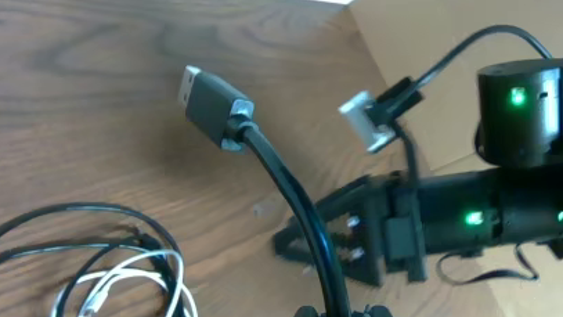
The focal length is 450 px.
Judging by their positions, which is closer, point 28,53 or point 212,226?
point 28,53

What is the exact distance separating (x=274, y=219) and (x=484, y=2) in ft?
1.96

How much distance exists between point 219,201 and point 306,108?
25.9 cm

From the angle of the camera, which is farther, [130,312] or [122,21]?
[122,21]

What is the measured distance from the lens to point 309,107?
71.9 centimetres

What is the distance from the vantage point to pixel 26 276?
0.35 metres

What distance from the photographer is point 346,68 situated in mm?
866

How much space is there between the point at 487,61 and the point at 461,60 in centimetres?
5.2

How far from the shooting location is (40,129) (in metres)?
0.41

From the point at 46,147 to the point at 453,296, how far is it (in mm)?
707

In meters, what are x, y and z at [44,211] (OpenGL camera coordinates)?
(-0.184, -0.042, -0.382)

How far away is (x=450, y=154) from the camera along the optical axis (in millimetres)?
921

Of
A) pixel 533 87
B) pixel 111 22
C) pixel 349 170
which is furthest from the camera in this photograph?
pixel 349 170

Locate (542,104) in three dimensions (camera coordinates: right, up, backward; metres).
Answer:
(0.155, 0.032, -0.248)

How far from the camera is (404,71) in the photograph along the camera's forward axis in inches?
37.02

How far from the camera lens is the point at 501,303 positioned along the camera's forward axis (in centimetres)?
94.1

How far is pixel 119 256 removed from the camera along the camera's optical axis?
408 mm

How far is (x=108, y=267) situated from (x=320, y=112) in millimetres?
430

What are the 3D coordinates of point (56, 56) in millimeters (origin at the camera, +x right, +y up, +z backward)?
(-204, 94, -447)

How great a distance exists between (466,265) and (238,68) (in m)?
0.63

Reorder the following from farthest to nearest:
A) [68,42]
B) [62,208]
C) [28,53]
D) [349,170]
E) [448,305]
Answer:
[448,305], [349,170], [68,42], [28,53], [62,208]

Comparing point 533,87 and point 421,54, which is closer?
point 533,87

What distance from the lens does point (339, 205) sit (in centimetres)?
28.0
